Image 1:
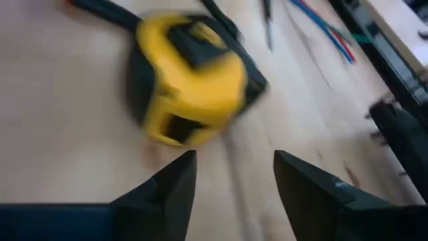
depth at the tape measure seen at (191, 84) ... 0.110 metres.
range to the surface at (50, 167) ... 0.107 metres.
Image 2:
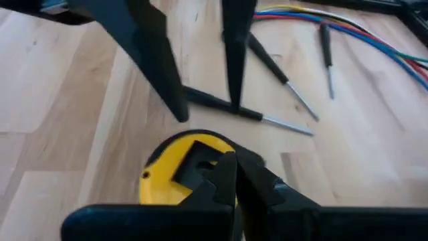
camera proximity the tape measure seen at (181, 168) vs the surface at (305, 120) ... The tape measure seen at (181, 168).
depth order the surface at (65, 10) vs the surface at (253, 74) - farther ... The surface at (253, 74).
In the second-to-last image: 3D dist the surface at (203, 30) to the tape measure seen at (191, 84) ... 0.041 metres.
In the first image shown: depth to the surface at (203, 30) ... 0.130 metres.
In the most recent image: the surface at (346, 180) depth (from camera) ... 0.217 metres.
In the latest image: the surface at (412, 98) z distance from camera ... 0.311 metres.
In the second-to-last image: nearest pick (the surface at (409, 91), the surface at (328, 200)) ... The surface at (328, 200).
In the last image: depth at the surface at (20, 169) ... 0.171 metres.
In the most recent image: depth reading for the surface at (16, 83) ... 0.212 metres.
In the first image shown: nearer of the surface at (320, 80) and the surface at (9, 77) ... The surface at (9, 77).
